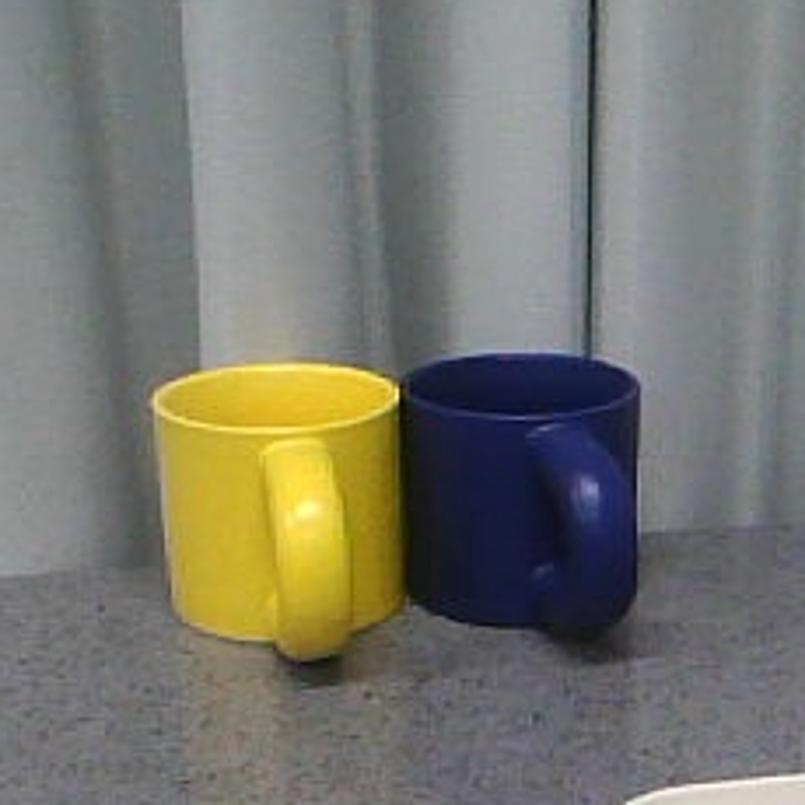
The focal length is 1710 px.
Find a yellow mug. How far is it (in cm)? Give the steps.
Location: (278, 453)
Edge pixels: (166, 516), (400, 509)
Size in the image = sqrt((400 - 166)^2 + (516 - 509)^2) = 234 px
True size ≈ 8.3 cm
Distance = focal length * true size / size in the image = 1710 * 8.3 / 234 = 60.7 cm
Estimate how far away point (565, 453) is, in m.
0.58
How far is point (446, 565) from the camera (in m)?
0.63
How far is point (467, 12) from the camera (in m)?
0.63
